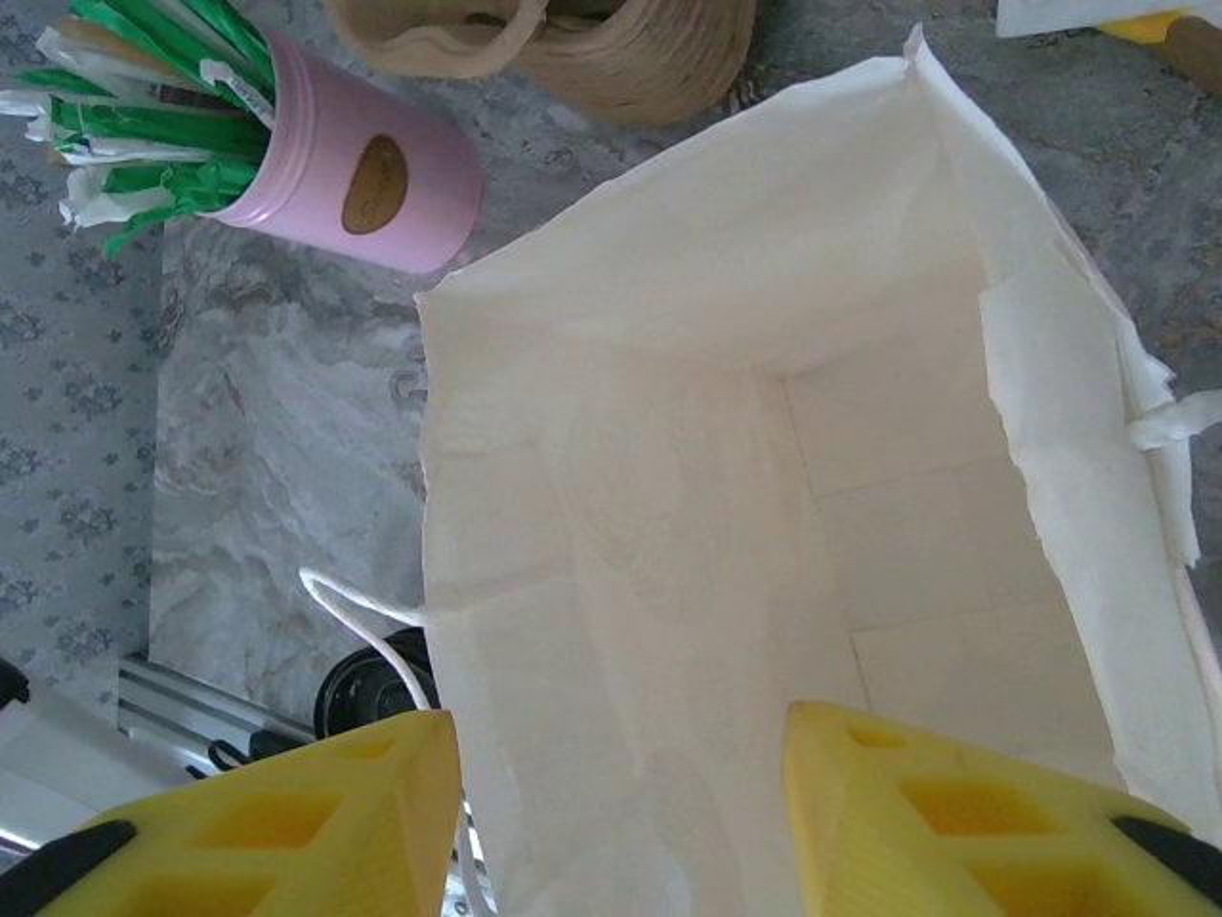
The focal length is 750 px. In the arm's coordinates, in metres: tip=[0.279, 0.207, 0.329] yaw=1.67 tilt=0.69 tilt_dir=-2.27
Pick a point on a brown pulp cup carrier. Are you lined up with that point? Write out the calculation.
Brown pulp cup carrier: at (631, 62)
Spot straight below the gripper: (939, 544)
Gap right in the image ≈ -0.099 m
Gap up in the image ≈ 0.211 m
Image right, in the arm's axes = (cos(yaw), sin(yaw)) = (cos(1.67), sin(1.67)) = (-0.099, 0.995)
Image up, in the arm's axes = (-sin(yaw), cos(yaw)) = (-0.995, -0.099)
Move = gap right * image right + gap up * image up = -0.099 * (-0.099, 0.995) + 0.211 * (-0.995, -0.099) = (-0.200, -0.119) m
New position = tip + move = (0.279, 0.207) + (-0.200, -0.119) = (0.079, 0.088) m
Distance to move = sqrt((-0.200)^2 + (-0.119)^2) = 0.233 m
Lined up (within 0.02 m)? 0.233 >= 0.02, so no
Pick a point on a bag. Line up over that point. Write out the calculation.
Bag: at (778, 438)
Spot straight below the gripper: (939, 544)
Gap right in the image ≈ -0.069 m
Gap up in the image ≈ 0.054 m
Image right, in the arm's axes = (cos(yaw), sin(yaw)) = (cos(1.67), sin(1.67)) = (-0.099, 0.995)
Image up, in the arm's axes = (-sin(yaw), cos(yaw)) = (-0.995, -0.099)
Move = gap right * image right + gap up * image up = -0.069 * (-0.099, 0.995) + 0.054 * (-0.995, -0.099) = (-0.047, -0.074) m
New position = tip + move = (0.279, 0.207) + (-0.047, -0.074) = (0.232, 0.133) m
Distance to move = sqrt((-0.047)^2 + (-0.074)^2) = 0.088 m
Lined up before moving (within 0.02 m)? 0.088 >= 0.02, so no
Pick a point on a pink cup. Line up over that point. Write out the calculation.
Pink cup: at (367, 176)
Spot straight below the gripper: (939, 544)
Gap right in the image ≈ -0.276 m
Gap up in the image ≈ 0.207 m
Image right, in the arm's axes = (cos(yaw), sin(yaw)) = (cos(1.67), sin(1.67)) = (-0.099, 0.995)
Image up, in the arm's axes = (-sin(yaw), cos(yaw)) = (-0.995, -0.099)
Move = gap right * image right + gap up * image up = -0.276 * (-0.099, 0.995) + 0.207 * (-0.995, -0.099) = (-0.179, -0.295) m
New position = tip + move = (0.279, 0.207) + (-0.179, -0.295) = (0.100, -0.088) m
Distance to move = sqrt((-0.179)^2 + (-0.295)^2) = 0.345 m
Lined up before moving (within 0.02 m)? 0.345 >= 0.02, so no
